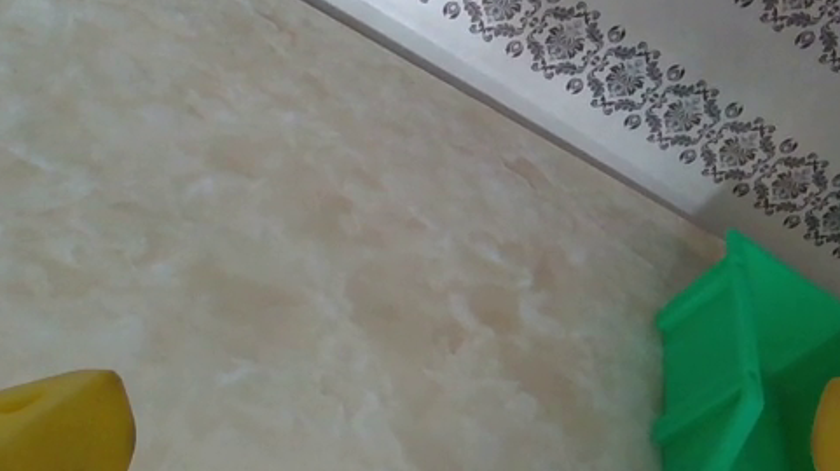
Operator: What's the tool-frame vertical offset between the gripper's line and the green container at <716, 433>? Measure in inches. Leave out the unit. Count up as positive.
Robot: -8.3
Operator: How far does the hand need to go straight ahead to be even with the green container at <716, 433>? Measure in inches. Leave out the unit.
Robot: 7.4
Operator: what sideways move puts the gripper in line with the green container at <716, 433>? Measure in inches. Leave out the unit. Count right as positive.
Robot: 5.0
